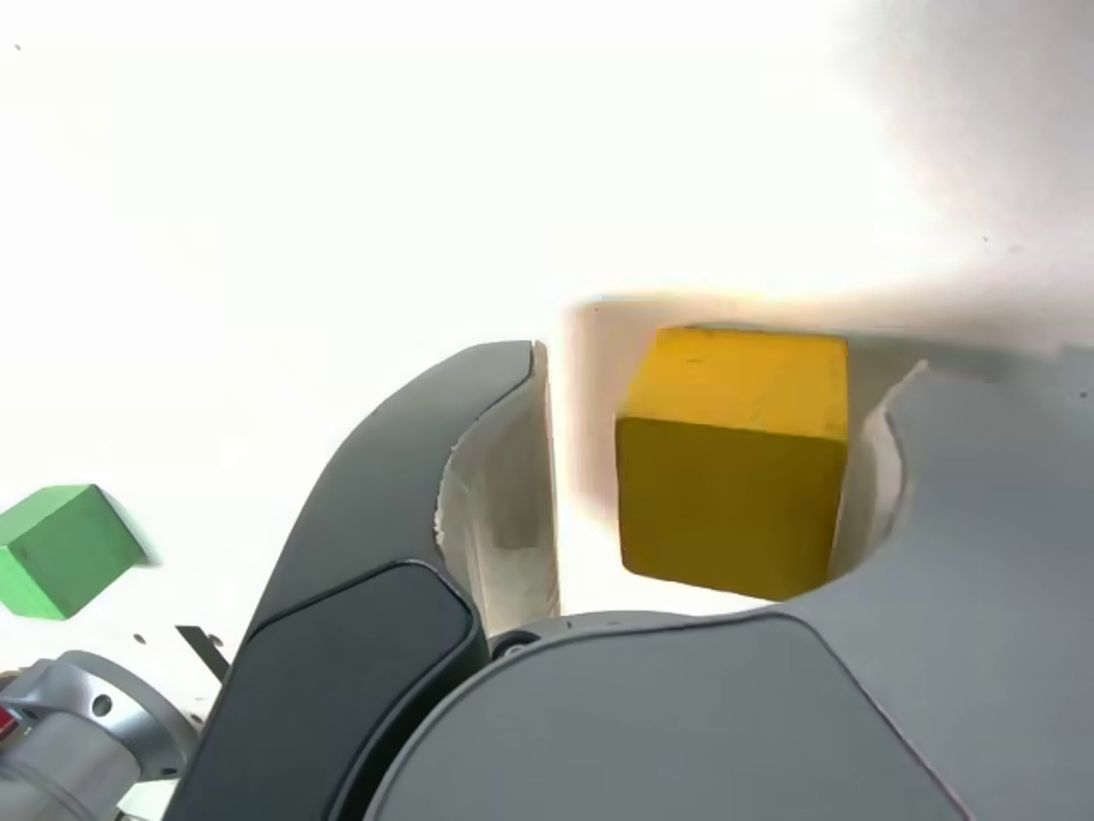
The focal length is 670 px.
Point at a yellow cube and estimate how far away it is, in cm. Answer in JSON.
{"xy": [737, 452], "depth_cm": 11.3}
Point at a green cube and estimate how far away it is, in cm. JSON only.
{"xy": [65, 549], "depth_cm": 27.0}
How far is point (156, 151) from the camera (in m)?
0.179
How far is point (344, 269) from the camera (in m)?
0.177
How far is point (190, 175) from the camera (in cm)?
17.9
